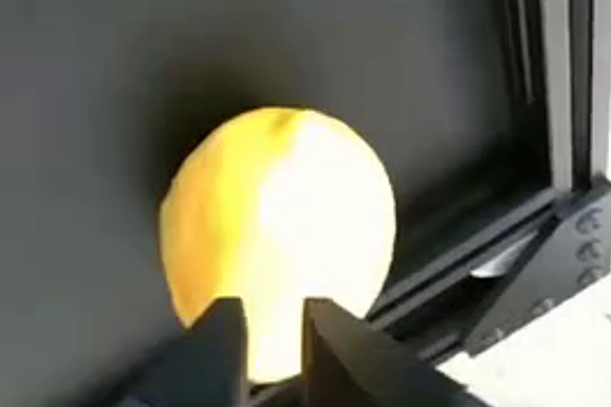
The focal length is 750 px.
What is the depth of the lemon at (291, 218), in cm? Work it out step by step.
Physical size ~ 5.2 cm
Edges: (186, 324), (367, 143)
Size in pixels = sqrt((367 - 186)**2 + (324 - 143)**2) = 256 px
Depth = focal length * physical size / size in pixels = 750 * 5.2 / 256 = 15.2 cm
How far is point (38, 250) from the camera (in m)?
0.18
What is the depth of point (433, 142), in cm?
21.0
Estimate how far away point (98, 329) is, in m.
0.21
